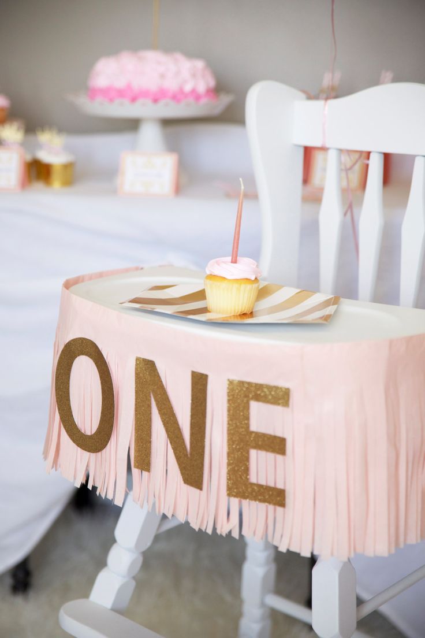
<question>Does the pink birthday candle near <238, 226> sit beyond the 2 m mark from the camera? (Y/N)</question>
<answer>N</answer>
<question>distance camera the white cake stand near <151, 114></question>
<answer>about 2.00 m</answer>
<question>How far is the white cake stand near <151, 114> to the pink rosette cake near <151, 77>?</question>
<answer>about 0.07 m</answer>
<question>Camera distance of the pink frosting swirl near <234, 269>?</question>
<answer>about 1.18 m</answer>
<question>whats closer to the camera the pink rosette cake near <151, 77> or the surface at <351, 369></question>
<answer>the surface at <351, 369></answer>
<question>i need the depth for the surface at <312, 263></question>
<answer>about 1.75 m</answer>
